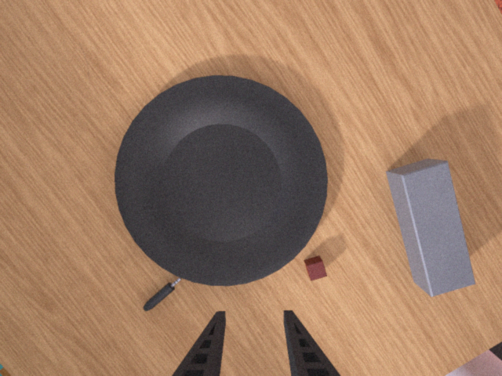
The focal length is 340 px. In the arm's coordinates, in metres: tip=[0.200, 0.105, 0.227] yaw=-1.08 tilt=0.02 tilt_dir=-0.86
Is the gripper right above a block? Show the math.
Block: pixel (315, 268)
Where the gripper would land: (249, 202)
Error right in the image ≈ 0.069 m
Error up in the image ≈ -0.070 m
Image right, in the arm's axes = (cos(yaw), sin(yaw)) = (cos(-1.08), sin(-1.08)) = (0.471, -0.882)
Image up, in the arm's axes = (-sin(yaw), cos(yaw)) = (0.882, 0.471)
Move = error right × image right + error up × image up = 0.069 × (0.471, -0.882) + (-0.070) × (0.882, 0.471) = (-0.029, -0.094) m
Goal = tip + move = (0.200, 0.105) + (-0.029, -0.094) = (0.171, 0.011) m
Distance to move = √((-0.029)² + (-0.094)²) = 0.098 m
Lined up (within 0.02 m)? 0.098 ≥ 0.02, so no
